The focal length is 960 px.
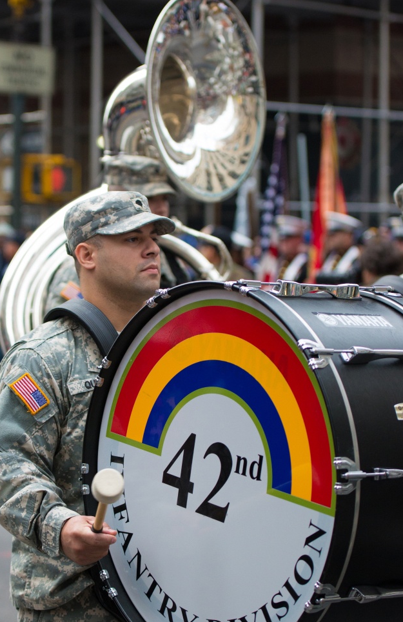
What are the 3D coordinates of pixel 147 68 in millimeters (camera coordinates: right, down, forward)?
(-222, -997, 3945)

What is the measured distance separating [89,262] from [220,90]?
7.45ft

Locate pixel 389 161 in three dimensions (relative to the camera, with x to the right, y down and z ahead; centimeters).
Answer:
(332, -263, 1696)

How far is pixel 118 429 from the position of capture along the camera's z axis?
7.74ft

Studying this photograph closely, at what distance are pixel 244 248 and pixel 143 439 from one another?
914 centimetres

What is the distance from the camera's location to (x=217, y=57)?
4.59m

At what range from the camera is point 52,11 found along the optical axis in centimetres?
1795

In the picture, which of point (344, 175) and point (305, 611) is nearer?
point (305, 611)

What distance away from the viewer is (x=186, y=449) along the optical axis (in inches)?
86.2

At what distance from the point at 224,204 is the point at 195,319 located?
15.5 meters

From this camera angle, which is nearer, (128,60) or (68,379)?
(68,379)

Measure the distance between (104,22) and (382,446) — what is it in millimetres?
16677

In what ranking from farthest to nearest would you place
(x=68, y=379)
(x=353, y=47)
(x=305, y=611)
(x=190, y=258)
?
(x=353, y=47), (x=190, y=258), (x=68, y=379), (x=305, y=611)

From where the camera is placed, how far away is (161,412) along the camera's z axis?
2.26 metres

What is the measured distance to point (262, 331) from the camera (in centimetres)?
201

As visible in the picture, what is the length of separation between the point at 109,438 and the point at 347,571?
75 centimetres

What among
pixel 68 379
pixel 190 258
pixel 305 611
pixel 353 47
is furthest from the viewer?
pixel 353 47

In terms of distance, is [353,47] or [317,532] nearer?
[317,532]

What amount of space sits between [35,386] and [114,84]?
56.1ft

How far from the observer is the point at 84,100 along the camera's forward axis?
65.1 feet

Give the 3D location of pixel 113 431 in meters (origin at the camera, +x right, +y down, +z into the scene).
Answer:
(-0.22, 0.30, 2.36)

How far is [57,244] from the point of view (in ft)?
14.6

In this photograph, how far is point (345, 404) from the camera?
6.08ft
